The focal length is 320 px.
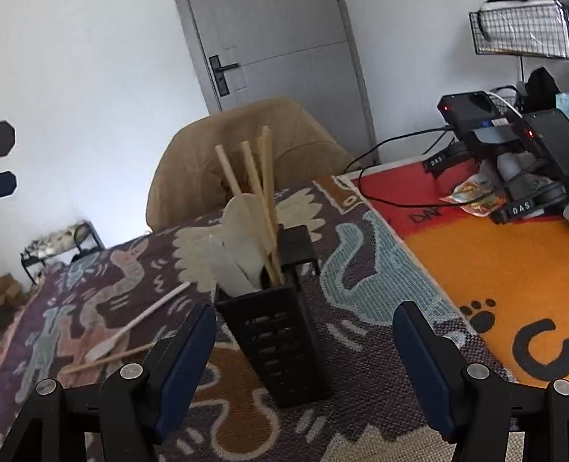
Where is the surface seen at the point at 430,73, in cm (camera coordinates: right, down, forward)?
(50.2, -55.1, 92.9)

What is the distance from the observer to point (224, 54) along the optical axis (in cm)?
148.3

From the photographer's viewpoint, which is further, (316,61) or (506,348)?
(316,61)

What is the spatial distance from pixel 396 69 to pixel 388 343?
1.27 m

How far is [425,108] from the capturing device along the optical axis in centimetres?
105.8

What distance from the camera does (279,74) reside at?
5.161 feet

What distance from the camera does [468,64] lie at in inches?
27.82

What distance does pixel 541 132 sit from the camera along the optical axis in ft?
0.78

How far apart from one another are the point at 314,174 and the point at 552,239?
47.2cm

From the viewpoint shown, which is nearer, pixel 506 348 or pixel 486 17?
pixel 506 348

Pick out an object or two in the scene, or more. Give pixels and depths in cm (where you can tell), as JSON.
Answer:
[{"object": "orange mat", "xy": [506, 284], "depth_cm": 26.0}, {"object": "black slotted utensil holder", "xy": [279, 330], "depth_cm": 18.3}, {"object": "tan chair", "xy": [249, 134]}, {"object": "long white-handled utensil", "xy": [139, 320], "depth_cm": 37.2}, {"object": "patterned tablecloth", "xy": [351, 284], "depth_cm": 32.7}, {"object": "grey door", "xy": [268, 5], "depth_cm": 137.7}]

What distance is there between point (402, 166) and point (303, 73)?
4.147 feet

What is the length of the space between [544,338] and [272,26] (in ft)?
5.70

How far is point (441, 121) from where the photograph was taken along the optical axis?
983mm

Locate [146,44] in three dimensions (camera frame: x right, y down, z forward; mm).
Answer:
(-764, -997, 1391)

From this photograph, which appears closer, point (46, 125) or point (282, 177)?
point (282, 177)

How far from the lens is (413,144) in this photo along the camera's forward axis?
1.27 m

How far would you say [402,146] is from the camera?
1414 mm
